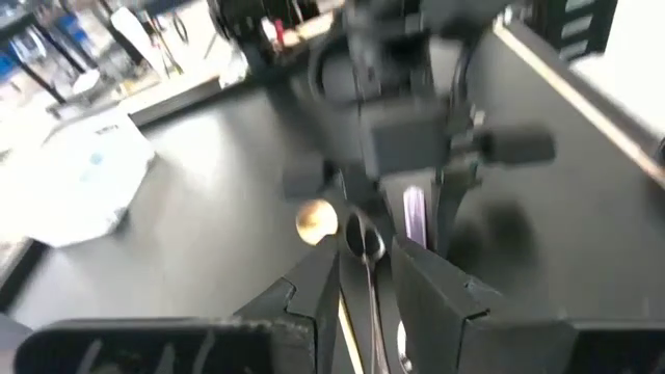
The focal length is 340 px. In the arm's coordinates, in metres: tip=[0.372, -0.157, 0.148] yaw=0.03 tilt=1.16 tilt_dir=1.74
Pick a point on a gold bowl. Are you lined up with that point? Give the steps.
Gold bowl: pixel (315, 220)
Spot straight below the gripper: below the picture
Gap right in the picture: about -0.077 m
Gap up in the picture: about 0.142 m
Picture right, in the arm's axes = (cos(yaw), sin(yaw)) = (cos(0.03), sin(0.03)) = (1.000, 0.030)
Picture up, in the arm's axes = (-sin(yaw), cos(yaw)) = (-0.030, 1.000)
Move = gap right * picture right + gap up * picture up = -0.077 * (1.000, 0.030) + 0.142 * (-0.030, 1.000) = (-0.081, 0.140) m
New position = tip + move = (0.372, -0.157) + (-0.081, 0.140) = (0.291, -0.017) m
Distance to move = sqrt((-0.081)^2 + 0.140^2) = 0.162 m
Lined up (within 0.02 m)? 0.162 >= 0.02, so no
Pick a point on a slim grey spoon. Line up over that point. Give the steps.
Slim grey spoon: pixel (363, 241)
Spot straight below the gripper: below the picture
Gap right in the picture: about -0.032 m
Gap up in the picture: about 0.106 m
Picture right, in the arm's axes = (cos(yaw), sin(yaw)) = (cos(0.03), sin(0.03)) = (1.000, 0.030)
Picture up, in the arm's axes = (-sin(yaw), cos(yaw)) = (-0.030, 1.000)
Move = gap right * picture right + gap up * picture up = -0.032 * (1.000, 0.030) + 0.106 * (-0.030, 1.000) = (-0.035, 0.105) m
New position = tip + move = (0.372, -0.157) + (-0.035, 0.105) = (0.337, -0.052) m
Distance to move = sqrt((-0.035)^2 + 0.105^2) = 0.111 m
Lined up before the move (within 0.02 m)? 0.111 >= 0.02, so no
